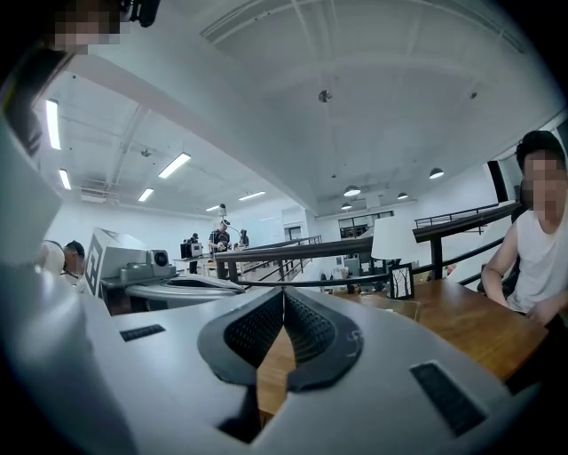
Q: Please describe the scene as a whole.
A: The view is from a gripper in a large white-walled room with bright ceiling lights. A person in a white sleeveless top sits beside a wooden table on the right, and other people are visible farther back and at the left. Dark railings cross the middle of the scene, and pale equipment stands on the left.
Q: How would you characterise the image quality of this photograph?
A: The photograph has strong fisheye distortion, with dark corners and pixelated faces.
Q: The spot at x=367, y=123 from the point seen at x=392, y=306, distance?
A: 3.6 m
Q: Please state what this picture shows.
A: The picture shows a wide-angle view past a gripper with dark, textured fingers into a bright indoor workspace with several people and a wooden table.
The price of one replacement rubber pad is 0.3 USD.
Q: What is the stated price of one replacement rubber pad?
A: The stated price is 0.3 USD.
